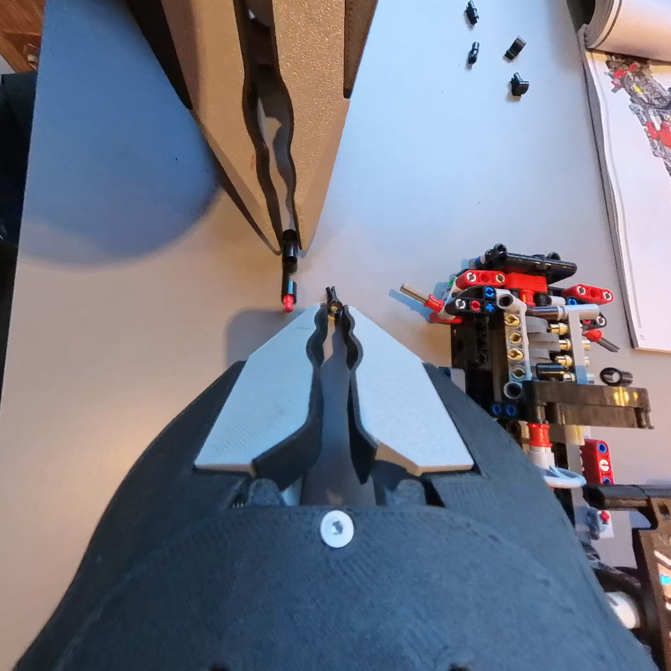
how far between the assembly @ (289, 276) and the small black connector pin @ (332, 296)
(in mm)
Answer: 25 millimeters
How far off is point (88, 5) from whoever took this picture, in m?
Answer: 0.167 meters
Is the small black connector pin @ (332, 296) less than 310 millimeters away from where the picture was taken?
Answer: yes
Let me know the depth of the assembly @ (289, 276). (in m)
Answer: 0.147 meters
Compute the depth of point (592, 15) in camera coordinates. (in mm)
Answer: 245 millimeters
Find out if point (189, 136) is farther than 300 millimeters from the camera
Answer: no
